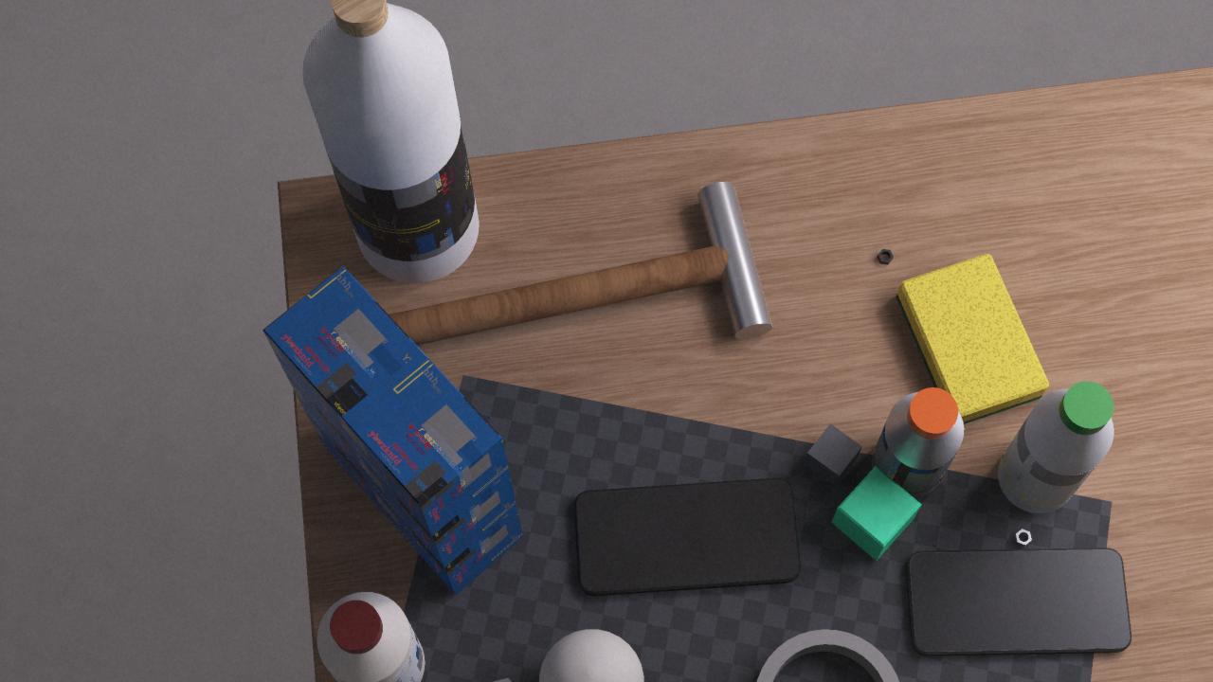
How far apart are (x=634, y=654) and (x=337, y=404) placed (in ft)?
0.875

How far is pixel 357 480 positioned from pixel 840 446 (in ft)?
1.059

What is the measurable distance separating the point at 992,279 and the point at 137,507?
4.200 ft

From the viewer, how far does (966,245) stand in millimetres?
1317

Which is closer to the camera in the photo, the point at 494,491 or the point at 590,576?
the point at 494,491

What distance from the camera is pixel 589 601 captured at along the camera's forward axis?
1.230 metres

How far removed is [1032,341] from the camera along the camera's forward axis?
50.84 inches

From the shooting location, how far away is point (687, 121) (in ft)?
7.867

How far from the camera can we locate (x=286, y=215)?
1331mm

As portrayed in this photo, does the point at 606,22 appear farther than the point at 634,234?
Yes

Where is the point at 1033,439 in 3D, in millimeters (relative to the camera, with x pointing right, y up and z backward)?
(266, -62, -1154)

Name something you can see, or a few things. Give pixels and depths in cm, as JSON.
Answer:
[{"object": "cube", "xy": [832, 455], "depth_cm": 123.6}]

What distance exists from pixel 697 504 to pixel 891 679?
0.564 feet

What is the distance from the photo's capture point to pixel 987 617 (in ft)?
3.986

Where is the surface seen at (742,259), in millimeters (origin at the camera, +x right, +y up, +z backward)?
(94, 57, -1287)

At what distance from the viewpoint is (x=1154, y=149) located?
1342mm

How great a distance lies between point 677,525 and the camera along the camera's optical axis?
4.065ft

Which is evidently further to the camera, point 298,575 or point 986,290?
point 298,575
